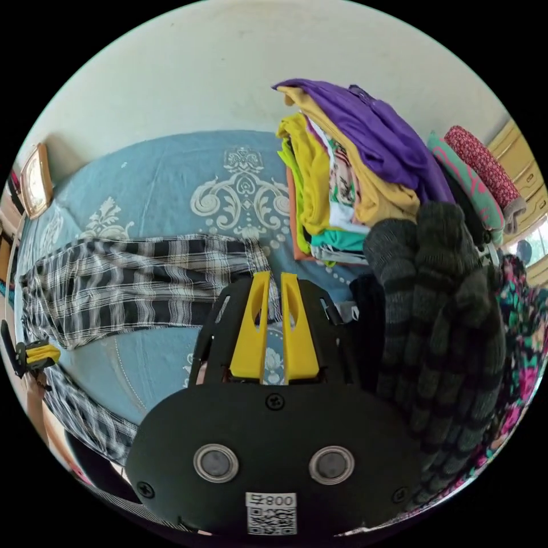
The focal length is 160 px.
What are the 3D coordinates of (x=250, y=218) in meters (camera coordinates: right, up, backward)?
(-0.053, 0.127, -0.315)

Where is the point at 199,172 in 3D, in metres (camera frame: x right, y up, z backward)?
(-0.192, 0.268, -0.320)

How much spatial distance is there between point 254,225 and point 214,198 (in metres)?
0.11

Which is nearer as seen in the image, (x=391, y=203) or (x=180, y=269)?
(x=391, y=203)

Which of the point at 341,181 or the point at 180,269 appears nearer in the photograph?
the point at 341,181

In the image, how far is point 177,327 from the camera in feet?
0.78

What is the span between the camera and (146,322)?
8.93 inches

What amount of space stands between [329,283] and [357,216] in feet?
0.61

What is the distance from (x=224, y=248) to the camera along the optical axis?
0.945 ft

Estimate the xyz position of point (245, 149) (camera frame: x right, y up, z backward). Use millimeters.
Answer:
(-87, 370, -364)

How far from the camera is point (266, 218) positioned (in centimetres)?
32.3

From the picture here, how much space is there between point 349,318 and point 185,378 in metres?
0.29

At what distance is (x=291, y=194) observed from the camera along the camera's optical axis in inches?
12.34

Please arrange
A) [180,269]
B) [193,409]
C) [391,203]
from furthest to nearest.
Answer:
[180,269]
[391,203]
[193,409]

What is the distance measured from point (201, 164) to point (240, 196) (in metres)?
0.16

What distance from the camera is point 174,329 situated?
0.778 ft

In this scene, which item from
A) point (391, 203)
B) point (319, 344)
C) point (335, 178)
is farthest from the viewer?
point (335, 178)

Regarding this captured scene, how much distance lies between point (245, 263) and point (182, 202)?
0.671ft

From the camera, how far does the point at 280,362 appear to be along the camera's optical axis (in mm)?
259

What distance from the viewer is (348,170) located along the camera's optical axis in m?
0.14

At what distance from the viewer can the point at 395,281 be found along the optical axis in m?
0.09

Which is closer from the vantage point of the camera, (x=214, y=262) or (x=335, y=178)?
(x=335, y=178)

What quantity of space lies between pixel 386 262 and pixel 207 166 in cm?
43.8
